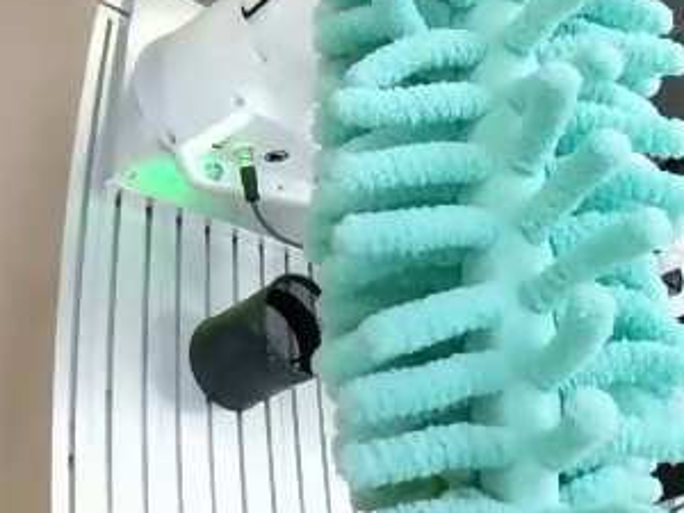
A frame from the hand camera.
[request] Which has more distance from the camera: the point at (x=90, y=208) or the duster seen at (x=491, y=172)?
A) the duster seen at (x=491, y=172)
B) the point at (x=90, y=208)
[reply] B) the point at (x=90, y=208)
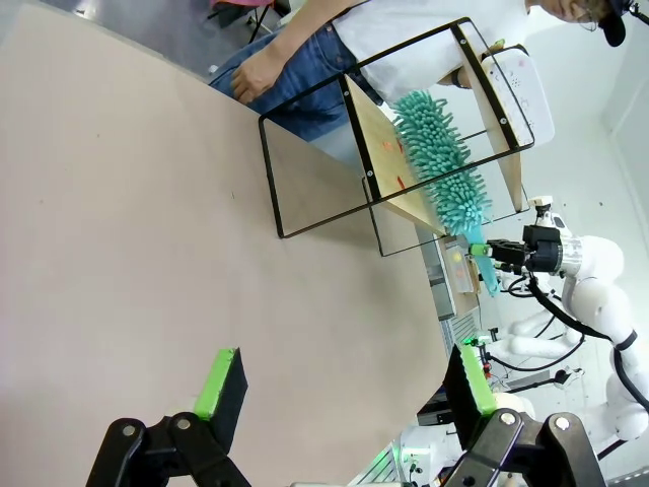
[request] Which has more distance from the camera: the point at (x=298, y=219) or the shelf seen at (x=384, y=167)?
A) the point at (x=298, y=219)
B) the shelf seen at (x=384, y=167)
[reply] A) the point at (x=298, y=219)
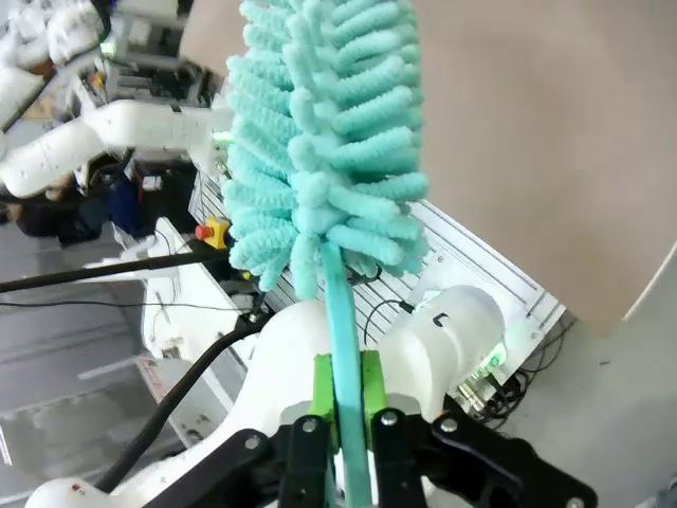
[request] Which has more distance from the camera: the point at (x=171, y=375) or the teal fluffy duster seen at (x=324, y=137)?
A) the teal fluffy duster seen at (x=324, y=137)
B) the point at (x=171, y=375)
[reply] B) the point at (x=171, y=375)
